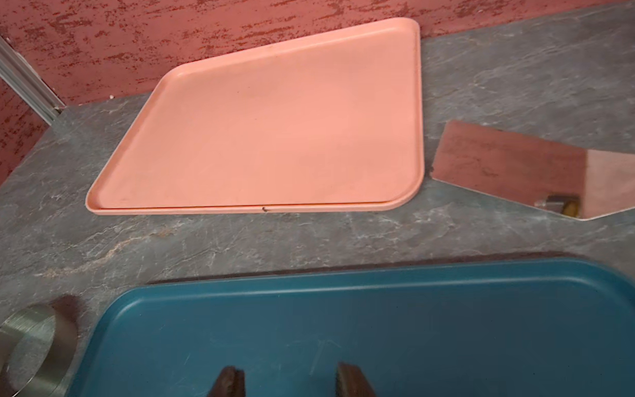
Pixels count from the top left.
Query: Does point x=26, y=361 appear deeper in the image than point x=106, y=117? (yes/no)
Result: no
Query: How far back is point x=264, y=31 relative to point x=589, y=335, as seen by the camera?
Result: Depth-wise, point x=264, y=31 exceeds point x=589, y=335 by 259 mm.
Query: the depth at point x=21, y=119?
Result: In this image, the depth of point x=21, y=119 is roughly 590 mm.
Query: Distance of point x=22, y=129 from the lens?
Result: The camera depth at point x=22, y=129 is 590 mm.
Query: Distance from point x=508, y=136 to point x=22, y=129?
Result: Straight-line distance, point x=22, y=129 to point x=508, y=136: 764 mm.
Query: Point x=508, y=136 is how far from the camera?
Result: Point x=508, y=136 has a depth from the camera of 293 mm.
